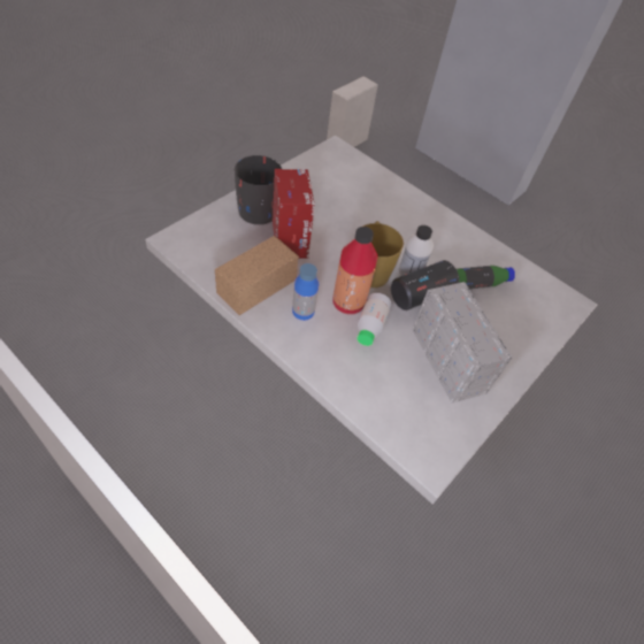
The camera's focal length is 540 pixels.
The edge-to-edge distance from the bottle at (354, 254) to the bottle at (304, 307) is 4 centimetres.
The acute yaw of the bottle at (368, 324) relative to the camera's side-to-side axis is 71°.
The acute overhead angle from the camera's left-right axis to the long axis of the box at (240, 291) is 44°.
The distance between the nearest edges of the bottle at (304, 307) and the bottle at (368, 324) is 8 centimetres.
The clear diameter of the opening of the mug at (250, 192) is 9 centimetres.
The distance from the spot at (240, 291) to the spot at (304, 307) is 12 centimetres.
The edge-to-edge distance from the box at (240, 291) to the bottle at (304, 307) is 4 centimetres.
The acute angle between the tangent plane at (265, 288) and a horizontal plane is 90°.
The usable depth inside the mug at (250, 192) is 10 centimetres.
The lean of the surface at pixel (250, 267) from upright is 90°.
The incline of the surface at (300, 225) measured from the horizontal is 90°.
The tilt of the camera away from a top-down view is 37°.
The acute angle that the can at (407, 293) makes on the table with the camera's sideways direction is 30°.
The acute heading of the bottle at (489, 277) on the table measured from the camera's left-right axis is 12°.
